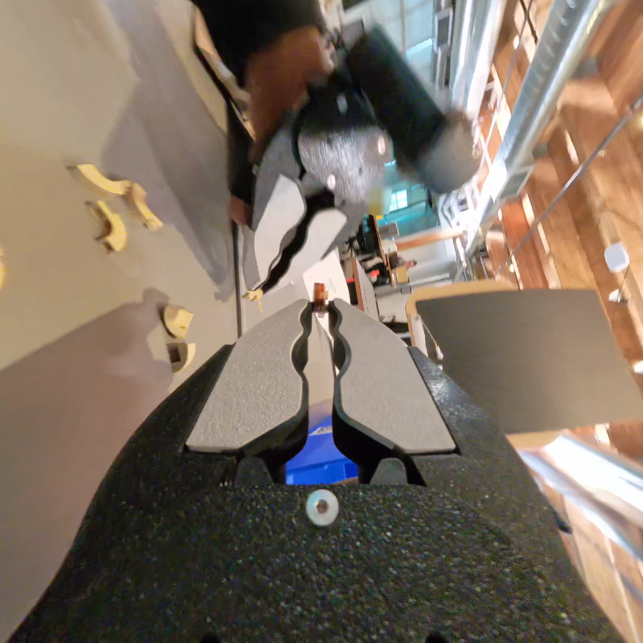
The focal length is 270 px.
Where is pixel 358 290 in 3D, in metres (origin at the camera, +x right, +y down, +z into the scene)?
(0.247, -0.207, 1.820)

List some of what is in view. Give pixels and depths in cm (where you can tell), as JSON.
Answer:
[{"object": "white sheet", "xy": [329, 283]}, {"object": "blue bin", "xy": [322, 466], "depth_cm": 17.1}]

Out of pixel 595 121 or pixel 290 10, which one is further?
pixel 595 121

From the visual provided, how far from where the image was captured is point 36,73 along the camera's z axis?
0.425 feet

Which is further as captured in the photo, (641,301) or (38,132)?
(641,301)

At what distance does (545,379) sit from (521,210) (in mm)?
5572

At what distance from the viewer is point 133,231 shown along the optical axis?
163 mm

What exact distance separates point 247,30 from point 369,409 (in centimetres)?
23.8

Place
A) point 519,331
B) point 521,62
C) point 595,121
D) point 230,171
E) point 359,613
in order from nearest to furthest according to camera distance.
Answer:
point 359,613
point 230,171
point 519,331
point 595,121
point 521,62

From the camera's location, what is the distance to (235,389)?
0.255 ft

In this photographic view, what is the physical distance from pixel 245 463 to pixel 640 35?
4647mm

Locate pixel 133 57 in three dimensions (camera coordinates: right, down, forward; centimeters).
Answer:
(-13.1, -18.4, 18.8)

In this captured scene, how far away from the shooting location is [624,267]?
2.642m

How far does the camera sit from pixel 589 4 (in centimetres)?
200.3

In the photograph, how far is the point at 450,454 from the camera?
0.063 meters

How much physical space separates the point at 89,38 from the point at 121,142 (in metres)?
0.059

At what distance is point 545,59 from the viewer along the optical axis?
250.5 centimetres

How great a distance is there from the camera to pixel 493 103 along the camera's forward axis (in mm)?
4562
